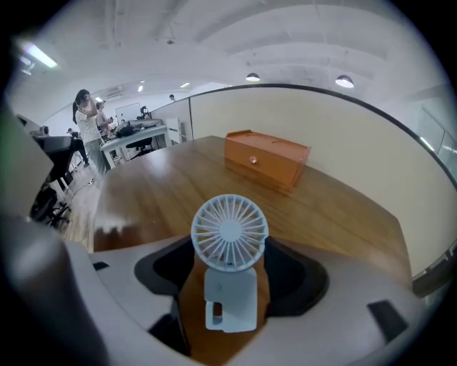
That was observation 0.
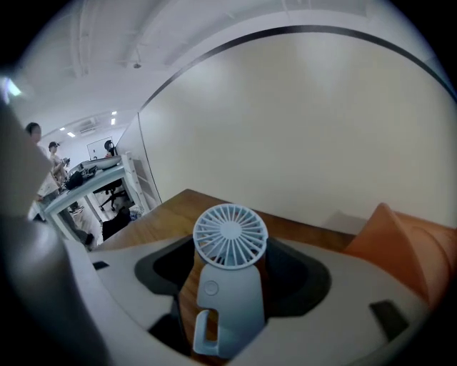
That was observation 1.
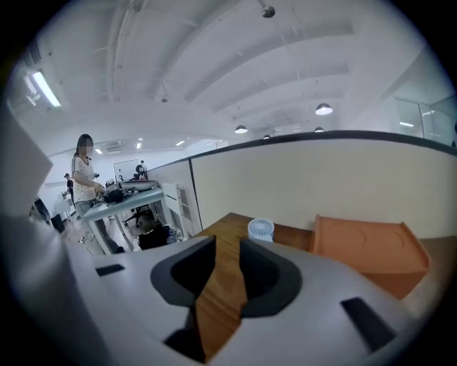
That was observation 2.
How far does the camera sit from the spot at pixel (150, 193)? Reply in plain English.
I'd say 37.2 inches.
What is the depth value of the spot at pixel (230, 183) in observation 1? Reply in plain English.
Roughly 7.3 inches.
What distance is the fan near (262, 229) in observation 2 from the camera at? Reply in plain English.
10.4 inches, roughly.
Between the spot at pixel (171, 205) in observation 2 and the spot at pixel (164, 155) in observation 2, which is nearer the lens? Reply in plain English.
The spot at pixel (171, 205) in observation 2, by the look of it.
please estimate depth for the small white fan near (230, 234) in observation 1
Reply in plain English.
3.6 inches.
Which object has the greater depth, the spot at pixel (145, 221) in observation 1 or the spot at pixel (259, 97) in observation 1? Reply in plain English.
The spot at pixel (145, 221) in observation 1 is further away.
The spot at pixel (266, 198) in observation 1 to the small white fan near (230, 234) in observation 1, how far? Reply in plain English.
Just about 3.5 inches.
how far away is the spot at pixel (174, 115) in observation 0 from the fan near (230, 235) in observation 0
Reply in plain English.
My estimate is 50.6 inches.
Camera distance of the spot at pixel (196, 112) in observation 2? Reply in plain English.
The depth is 145.3 inches.
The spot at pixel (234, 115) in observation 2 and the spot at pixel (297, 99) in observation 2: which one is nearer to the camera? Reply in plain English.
Going with the spot at pixel (297, 99) in observation 2.
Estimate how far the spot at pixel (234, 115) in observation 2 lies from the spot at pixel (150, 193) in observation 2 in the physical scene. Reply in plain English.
Roughly 194.3 inches in a straight line.
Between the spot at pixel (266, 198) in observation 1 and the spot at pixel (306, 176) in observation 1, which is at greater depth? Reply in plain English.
The spot at pixel (266, 198) in observation 1, it's more distant.
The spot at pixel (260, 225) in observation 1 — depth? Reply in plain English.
Estimated at 3.7 inches.
